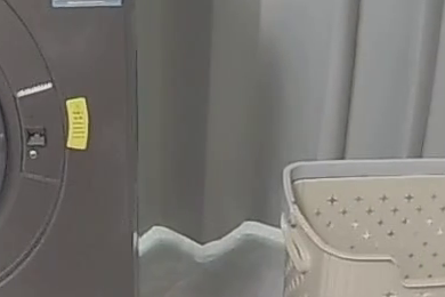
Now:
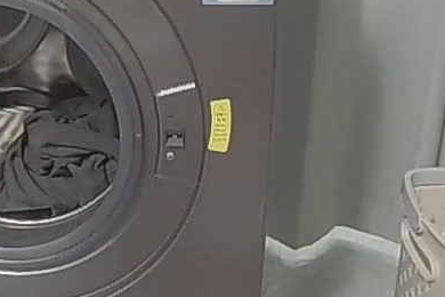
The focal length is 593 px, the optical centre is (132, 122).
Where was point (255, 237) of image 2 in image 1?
[124, 232]
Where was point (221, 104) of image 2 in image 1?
[77, 103]
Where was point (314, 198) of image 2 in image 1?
[217, 193]
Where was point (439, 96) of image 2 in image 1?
[340, 91]
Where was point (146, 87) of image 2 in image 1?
[7, 88]
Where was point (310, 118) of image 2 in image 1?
[210, 115]
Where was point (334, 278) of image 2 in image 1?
[241, 272]
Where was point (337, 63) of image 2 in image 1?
[235, 61]
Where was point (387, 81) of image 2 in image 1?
[287, 78]
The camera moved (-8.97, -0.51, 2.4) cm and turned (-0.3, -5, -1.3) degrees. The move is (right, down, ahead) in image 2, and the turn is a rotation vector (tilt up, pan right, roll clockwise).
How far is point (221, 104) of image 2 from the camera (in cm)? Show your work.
Match in image 1: (77, 103)
Lens distortion: small
Without the rotation = (77, 103) rotated by (0.3, 5, 1.3) degrees = (129, 99)
Parallax in x = 129 − 221 = -92 px
Pixels from centre = 129 − 132 = -3 px
Depth = (focal length × move right − pixels from centre × move ahead) / parallax = (593 × (-8.97) − (-3) × 2.4) / (-92) = (-5319.21 − (-7.2)) / (-92) = -5312.01 / (-92) = 57.7 cm
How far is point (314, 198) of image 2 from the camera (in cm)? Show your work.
Match in image 1: (217, 193)
Lens distortion: too large to triangulate
Depth by eye ≈ 118.1 cm
